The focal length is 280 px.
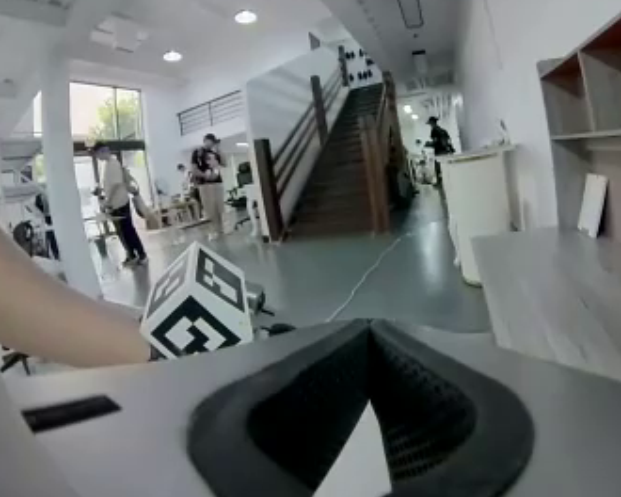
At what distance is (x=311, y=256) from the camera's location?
2803mm

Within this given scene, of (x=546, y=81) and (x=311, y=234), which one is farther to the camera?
(x=311, y=234)

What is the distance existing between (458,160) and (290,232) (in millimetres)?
2741

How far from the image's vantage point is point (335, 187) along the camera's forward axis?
153.53 inches

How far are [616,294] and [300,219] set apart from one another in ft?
11.84

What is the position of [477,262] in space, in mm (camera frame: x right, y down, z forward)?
(494, 61, 774)

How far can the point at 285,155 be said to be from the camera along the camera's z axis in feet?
12.80

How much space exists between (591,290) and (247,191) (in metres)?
4.00

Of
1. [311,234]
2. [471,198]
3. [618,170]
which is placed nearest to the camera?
[618,170]

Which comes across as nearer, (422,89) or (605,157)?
(605,157)

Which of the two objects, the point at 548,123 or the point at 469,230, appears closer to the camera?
the point at 548,123

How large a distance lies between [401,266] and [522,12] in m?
1.79

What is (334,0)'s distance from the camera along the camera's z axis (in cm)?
209.1

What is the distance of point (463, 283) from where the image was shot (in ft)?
5.13

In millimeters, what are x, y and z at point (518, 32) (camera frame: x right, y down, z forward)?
(1022, -1053, 907)

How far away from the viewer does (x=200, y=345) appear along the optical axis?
23.4 centimetres

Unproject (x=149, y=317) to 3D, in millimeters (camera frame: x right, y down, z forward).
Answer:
(-129, 58, 228)

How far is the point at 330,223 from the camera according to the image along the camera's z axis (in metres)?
3.55

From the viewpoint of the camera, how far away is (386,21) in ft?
9.00

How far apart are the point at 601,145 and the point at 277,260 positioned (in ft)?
8.74

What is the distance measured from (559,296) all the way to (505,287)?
135mm

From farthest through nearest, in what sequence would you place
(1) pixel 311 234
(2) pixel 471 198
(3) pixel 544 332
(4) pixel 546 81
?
(1) pixel 311 234 > (2) pixel 471 198 > (4) pixel 546 81 > (3) pixel 544 332

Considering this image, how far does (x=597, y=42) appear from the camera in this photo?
12.12 inches
